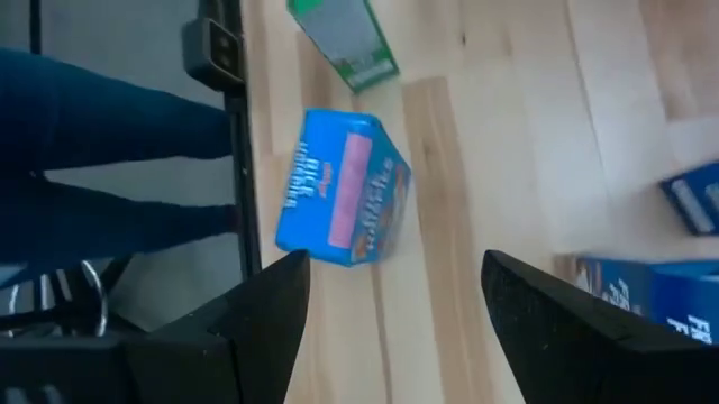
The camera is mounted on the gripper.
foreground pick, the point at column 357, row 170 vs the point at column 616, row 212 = point at column 357, row 170
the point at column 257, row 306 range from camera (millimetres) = 68
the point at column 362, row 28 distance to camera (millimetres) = 228
